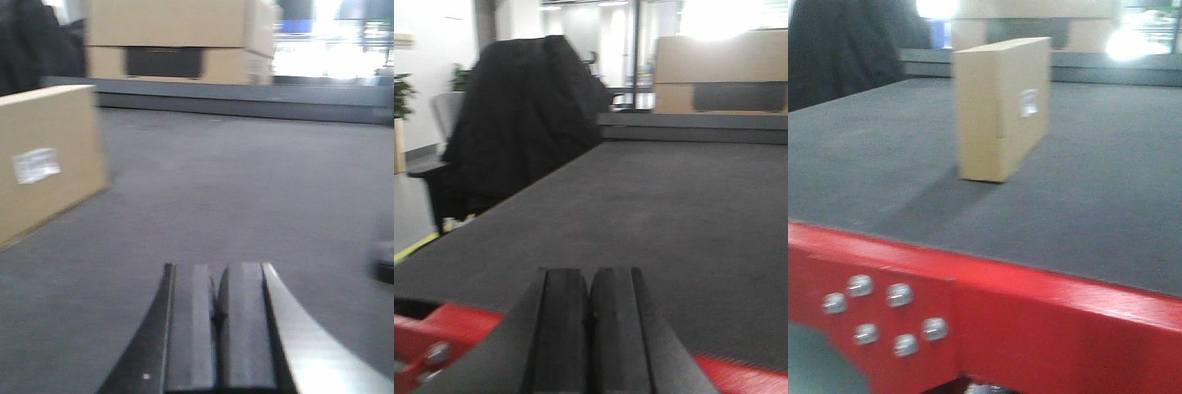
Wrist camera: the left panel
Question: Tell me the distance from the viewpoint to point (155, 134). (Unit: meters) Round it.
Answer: 0.92 m

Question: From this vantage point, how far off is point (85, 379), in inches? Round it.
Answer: 12 in

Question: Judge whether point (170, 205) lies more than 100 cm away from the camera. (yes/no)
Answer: no

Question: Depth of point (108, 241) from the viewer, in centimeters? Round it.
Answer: 48 cm

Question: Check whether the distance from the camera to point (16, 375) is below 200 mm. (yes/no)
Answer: no

